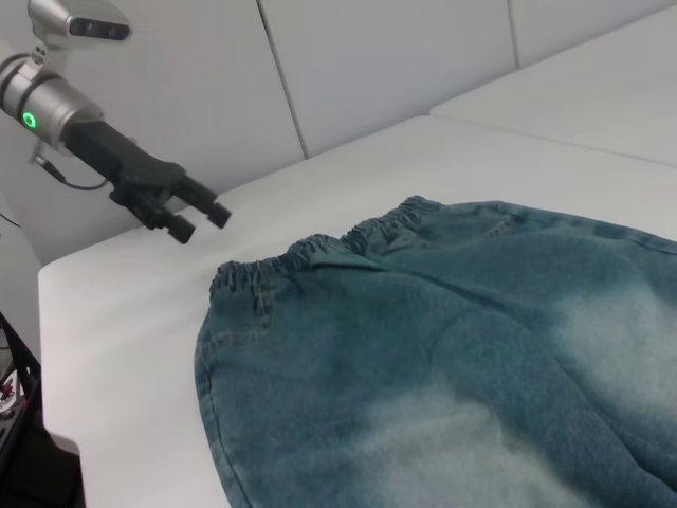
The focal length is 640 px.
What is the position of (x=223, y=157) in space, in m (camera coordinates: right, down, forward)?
(-0.170, -0.138, 0.898)

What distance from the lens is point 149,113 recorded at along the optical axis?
840 millimetres

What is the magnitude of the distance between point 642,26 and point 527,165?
0.54 m

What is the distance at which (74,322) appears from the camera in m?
0.66

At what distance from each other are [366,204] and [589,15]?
23.96 inches

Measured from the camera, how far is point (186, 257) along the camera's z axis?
72.5 centimetres

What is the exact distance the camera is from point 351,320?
491 mm

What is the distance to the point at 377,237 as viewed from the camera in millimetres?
598

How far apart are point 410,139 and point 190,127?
0.30 meters

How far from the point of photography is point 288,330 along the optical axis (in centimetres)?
51.1

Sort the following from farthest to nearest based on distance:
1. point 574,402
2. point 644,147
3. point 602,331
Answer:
point 644,147
point 602,331
point 574,402

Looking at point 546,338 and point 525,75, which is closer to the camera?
point 546,338

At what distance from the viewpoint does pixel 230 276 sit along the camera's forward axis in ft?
1.92

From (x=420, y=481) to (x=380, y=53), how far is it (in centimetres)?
72.1

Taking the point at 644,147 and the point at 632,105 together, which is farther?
the point at 632,105

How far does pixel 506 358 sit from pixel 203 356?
0.828 ft

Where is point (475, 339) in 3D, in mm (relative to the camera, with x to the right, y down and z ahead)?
(81, 52, 399)

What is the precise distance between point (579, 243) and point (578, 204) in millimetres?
92

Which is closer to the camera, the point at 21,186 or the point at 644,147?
the point at 644,147

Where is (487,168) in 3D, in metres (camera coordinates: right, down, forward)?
(0.156, -0.095, 0.706)

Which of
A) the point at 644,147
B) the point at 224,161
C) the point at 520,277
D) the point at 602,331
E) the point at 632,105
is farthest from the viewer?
the point at 224,161

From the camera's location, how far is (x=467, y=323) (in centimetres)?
41.4

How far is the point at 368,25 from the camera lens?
91.0 centimetres
